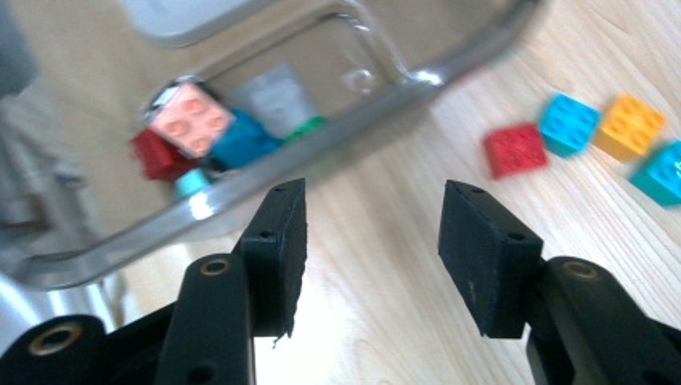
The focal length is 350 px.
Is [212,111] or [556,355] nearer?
[556,355]

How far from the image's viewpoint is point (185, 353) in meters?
0.050

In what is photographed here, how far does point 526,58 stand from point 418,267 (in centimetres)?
17.6

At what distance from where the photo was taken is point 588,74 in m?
0.256

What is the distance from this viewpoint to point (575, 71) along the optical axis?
0.842ft

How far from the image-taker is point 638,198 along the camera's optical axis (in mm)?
239

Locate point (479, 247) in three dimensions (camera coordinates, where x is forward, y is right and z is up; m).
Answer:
(0.082, 0.033, -0.013)

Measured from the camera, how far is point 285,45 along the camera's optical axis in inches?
10.66

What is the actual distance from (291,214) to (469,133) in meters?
0.205

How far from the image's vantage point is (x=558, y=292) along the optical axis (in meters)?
0.063

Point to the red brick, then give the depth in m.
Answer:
[516,149], 0.230 m

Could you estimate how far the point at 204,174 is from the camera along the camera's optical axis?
8.67 inches

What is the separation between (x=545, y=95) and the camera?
0.836ft

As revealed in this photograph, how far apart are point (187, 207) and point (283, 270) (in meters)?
0.066

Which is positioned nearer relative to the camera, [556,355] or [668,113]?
[556,355]

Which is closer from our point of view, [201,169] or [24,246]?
[24,246]

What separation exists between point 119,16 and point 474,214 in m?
0.328

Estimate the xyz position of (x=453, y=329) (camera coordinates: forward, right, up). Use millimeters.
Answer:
(231, 76, -92)
